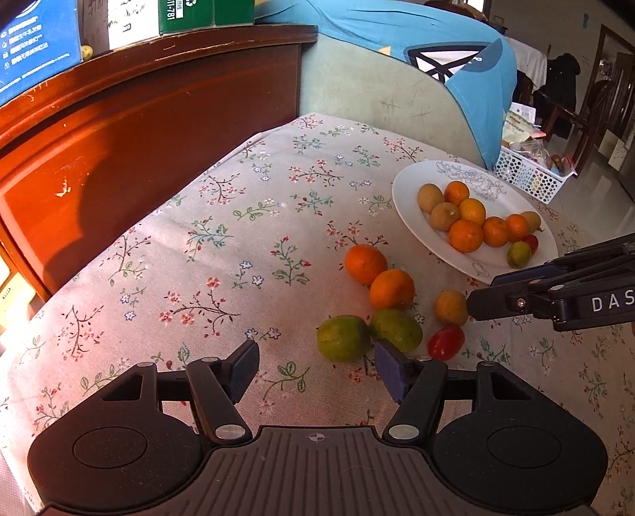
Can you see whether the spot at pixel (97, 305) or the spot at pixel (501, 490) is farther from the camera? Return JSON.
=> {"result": "spot at pixel (97, 305)"}
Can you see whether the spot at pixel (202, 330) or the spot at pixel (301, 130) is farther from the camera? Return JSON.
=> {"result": "spot at pixel (301, 130)"}
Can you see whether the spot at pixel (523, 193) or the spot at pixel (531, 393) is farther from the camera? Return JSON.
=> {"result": "spot at pixel (523, 193)"}
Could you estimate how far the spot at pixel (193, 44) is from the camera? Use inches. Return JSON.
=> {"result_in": 7.8}
